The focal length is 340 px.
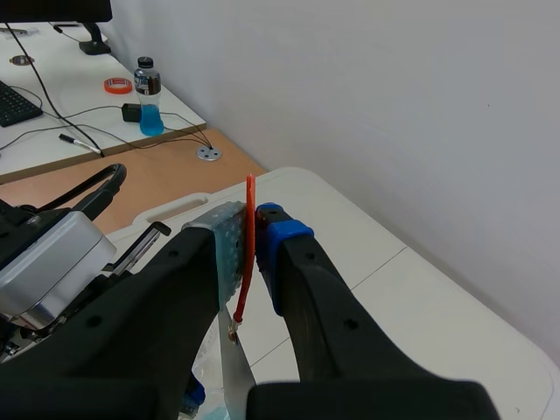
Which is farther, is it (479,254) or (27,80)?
(27,80)

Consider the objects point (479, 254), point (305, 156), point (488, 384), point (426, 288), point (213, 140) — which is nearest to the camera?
point (488, 384)

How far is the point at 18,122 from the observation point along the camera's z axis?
3.122 feet

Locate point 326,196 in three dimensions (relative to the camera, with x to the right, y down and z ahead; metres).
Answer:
(0.077, -0.021, 0.633)

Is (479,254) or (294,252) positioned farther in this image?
(479,254)

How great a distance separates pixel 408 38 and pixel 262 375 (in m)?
0.565

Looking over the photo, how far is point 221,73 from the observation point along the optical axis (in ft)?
3.252

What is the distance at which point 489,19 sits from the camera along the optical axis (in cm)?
48.3

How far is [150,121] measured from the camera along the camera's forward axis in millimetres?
1014

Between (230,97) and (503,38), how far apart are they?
0.710 meters

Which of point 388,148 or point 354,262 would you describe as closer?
point 354,262

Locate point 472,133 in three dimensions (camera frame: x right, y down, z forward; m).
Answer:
(0.307, -0.122, 0.558)

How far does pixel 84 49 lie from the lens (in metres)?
1.338

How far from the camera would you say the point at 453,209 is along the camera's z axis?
2.075 feet

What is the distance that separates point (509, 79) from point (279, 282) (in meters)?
0.550

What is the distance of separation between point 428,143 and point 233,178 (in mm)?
528

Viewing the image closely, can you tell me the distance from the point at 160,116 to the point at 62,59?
0.580 metres

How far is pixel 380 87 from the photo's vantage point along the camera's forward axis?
0.647m

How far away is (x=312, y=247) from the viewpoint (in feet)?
0.313

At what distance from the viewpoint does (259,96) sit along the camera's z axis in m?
0.909

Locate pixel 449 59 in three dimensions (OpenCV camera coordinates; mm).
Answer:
(262, -238, 541)

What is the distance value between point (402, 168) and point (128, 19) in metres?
1.211

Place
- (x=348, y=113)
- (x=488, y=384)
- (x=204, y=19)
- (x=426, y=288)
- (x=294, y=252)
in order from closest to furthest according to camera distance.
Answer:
(x=294, y=252) → (x=488, y=384) → (x=426, y=288) → (x=348, y=113) → (x=204, y=19)
